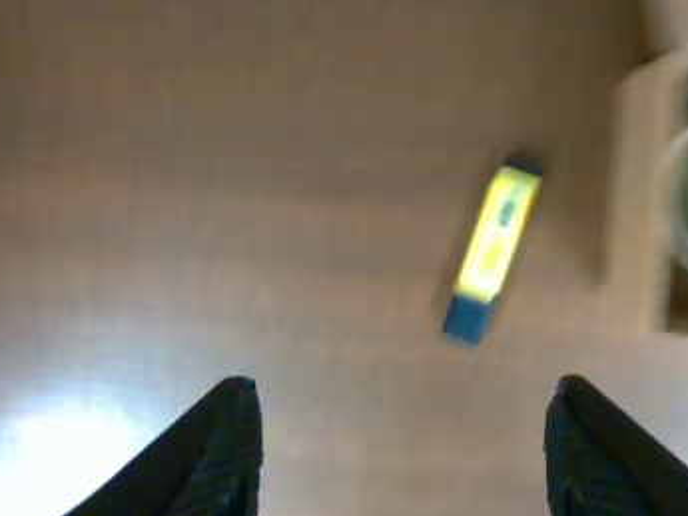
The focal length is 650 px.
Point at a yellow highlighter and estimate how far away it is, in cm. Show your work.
Location: (519, 178)
Endpoints: (457, 338), (523, 161)
Span in pixels = sqrt((523 - 457)^2 + (338 - 161)^2) = 189 px
Real span: about 11.5 cm
Distance from the camera = focal length * real span / span in pixels = 650 * 11.5 / 189 = 39.6 cm
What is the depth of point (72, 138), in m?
0.425
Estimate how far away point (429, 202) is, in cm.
40.3
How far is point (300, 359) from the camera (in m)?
0.420
